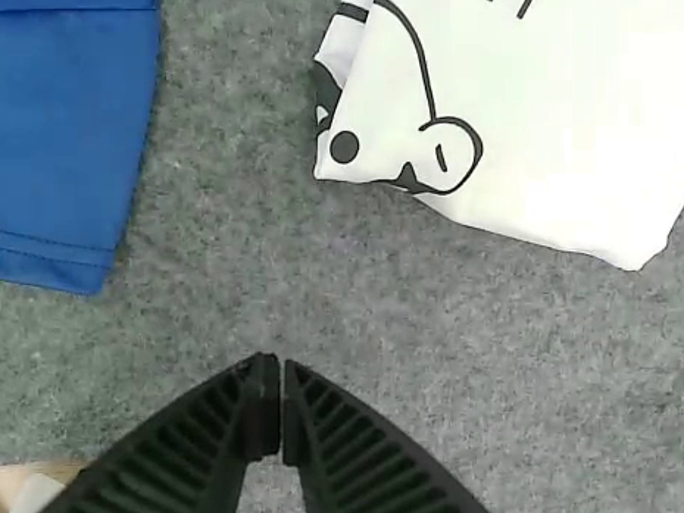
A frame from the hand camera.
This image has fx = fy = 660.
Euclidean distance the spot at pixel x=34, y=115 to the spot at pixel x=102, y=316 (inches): 3
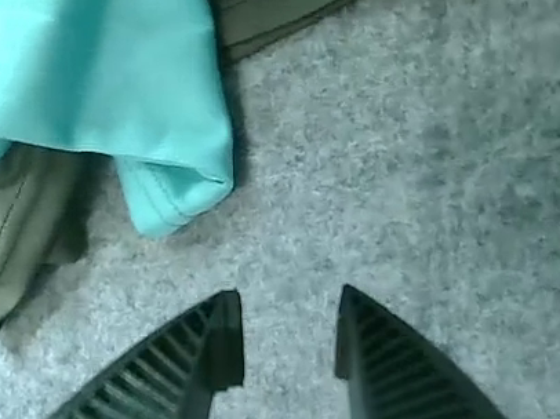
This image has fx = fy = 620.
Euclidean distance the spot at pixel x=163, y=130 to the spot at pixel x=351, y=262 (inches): 3
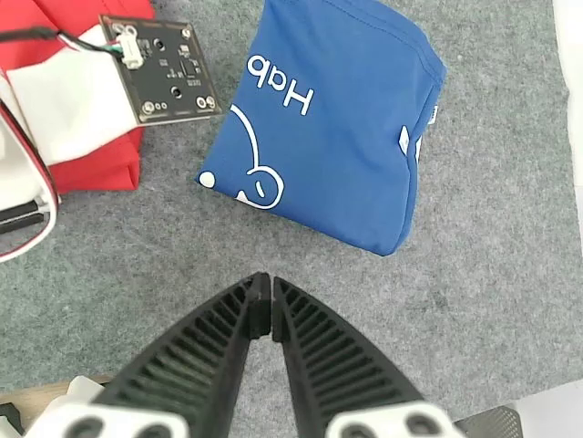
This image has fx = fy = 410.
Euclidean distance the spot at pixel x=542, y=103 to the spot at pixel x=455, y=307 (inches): 9
